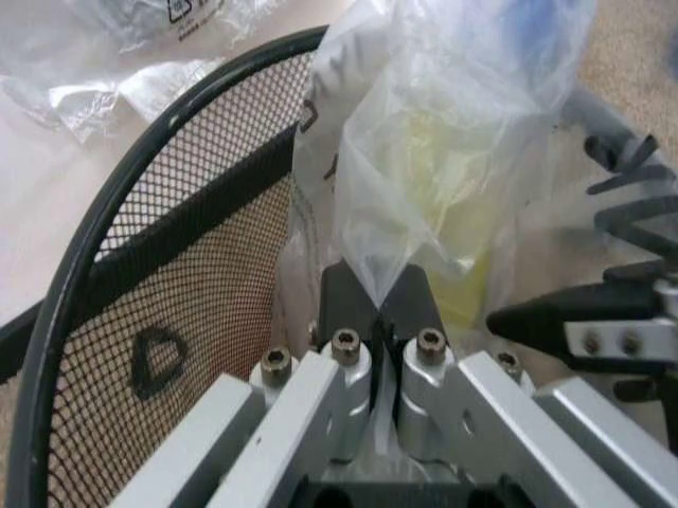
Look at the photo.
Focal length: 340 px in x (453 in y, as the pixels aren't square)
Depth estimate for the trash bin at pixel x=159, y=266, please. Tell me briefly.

Close to 41.6 cm.

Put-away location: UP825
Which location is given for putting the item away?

The put-away location is UP825.

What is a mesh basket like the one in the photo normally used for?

Holding trash or other items

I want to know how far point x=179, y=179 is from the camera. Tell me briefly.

Close to 37.8 cm.

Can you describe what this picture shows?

A metal gripper with black fingertips is holding a clear plastic bag beside a black mesh container, with more clear plastic and part of another black gripper nearby.

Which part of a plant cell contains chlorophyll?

The chloroplast

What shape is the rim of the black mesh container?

Curved, like part of a circle

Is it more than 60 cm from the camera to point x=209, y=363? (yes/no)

No

